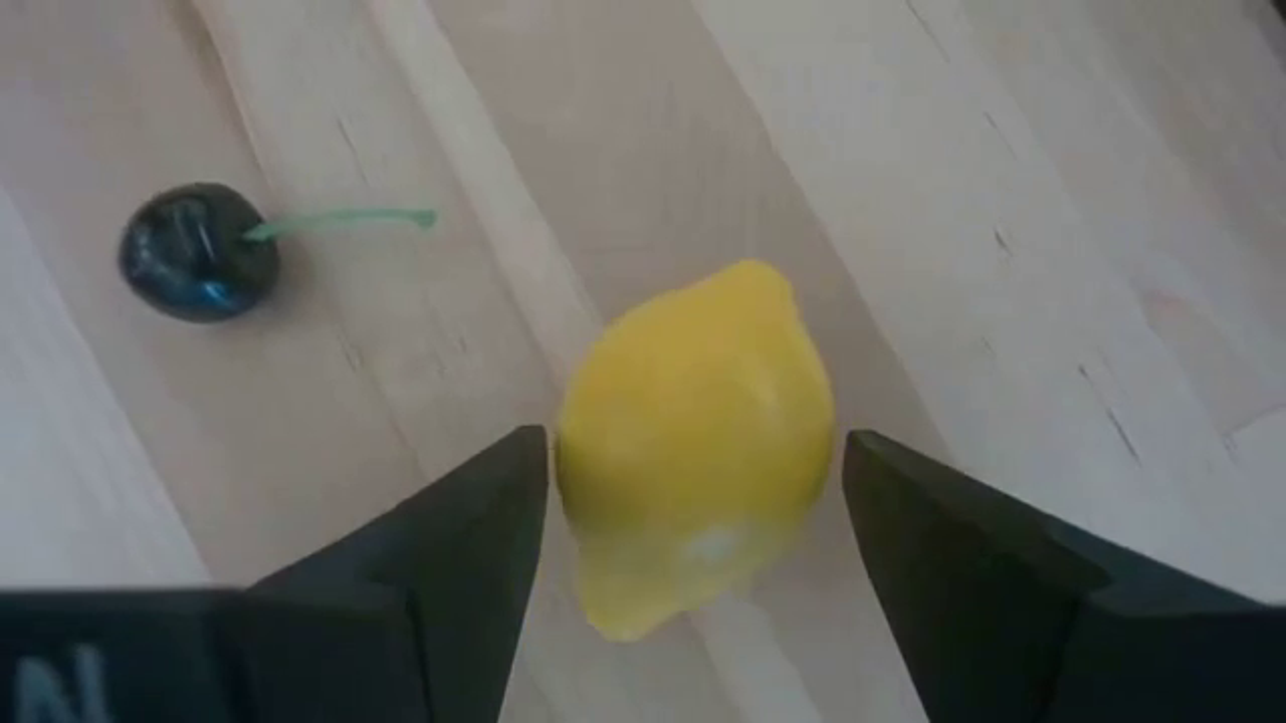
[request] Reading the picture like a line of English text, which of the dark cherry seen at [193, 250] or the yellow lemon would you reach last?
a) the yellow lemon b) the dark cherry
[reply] a)
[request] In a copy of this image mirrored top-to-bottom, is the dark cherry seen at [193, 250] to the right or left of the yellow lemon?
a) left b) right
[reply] a)
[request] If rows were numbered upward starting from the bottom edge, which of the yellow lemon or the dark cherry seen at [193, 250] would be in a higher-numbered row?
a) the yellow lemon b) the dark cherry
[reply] b)
